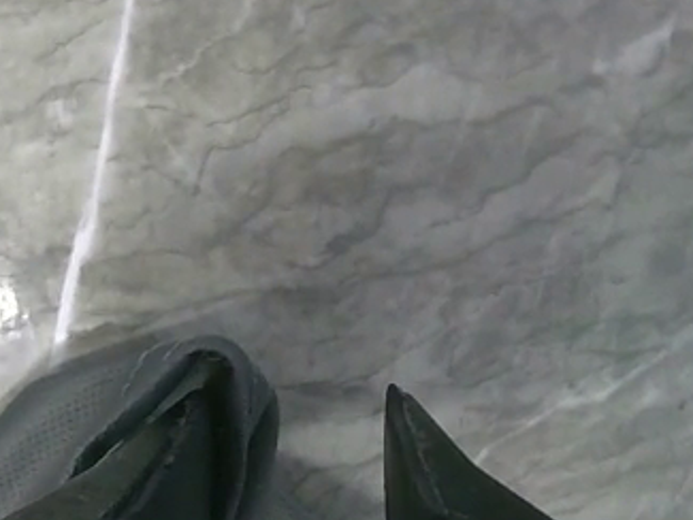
Q1. Find the depth of the spot at pixel (691, 314). Use cm. Round it.
A1. around 19 cm

Q2. Looking at this photo, what's the depth of the spot at pixel (156, 250) in cm? Round it.
A2. around 15 cm

Q3. Using depth, how far is the spot at pixel (156, 250) from the spot at pixel (691, 314) in cm? Round it.
A3. around 12 cm

Q4. Quick sanity check: the spot at pixel (404, 512) more than 9 cm out from the camera? True or false?
A4. true

